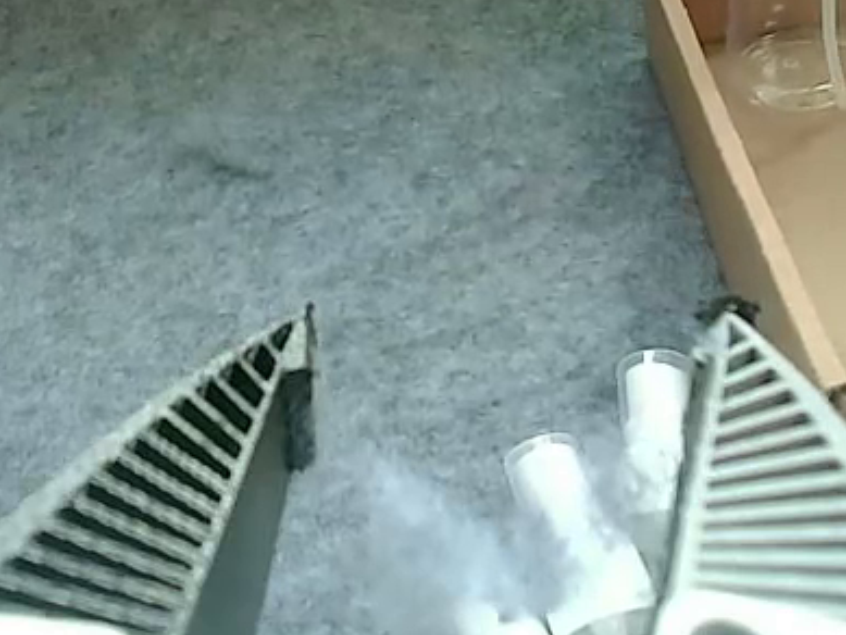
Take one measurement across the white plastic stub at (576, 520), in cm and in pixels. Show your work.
Real size ≈ 4.0 cm
Opposite edges: (553, 436), (605, 621)
Apparent size = √((605 - 553)² + (621 - 436)²) = 192 px
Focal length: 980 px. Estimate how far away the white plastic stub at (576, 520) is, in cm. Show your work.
Distance = focal length × real size / apparent size = 980 × 4.0 / 192 = 20.4 cm
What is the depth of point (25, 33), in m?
0.40
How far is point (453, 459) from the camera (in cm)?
23.6
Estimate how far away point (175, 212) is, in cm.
31.2
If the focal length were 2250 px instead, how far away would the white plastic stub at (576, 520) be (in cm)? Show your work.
Distance = focal length × real size / apparent size = 2250 × 4.0 / 192 = 46.9 cm
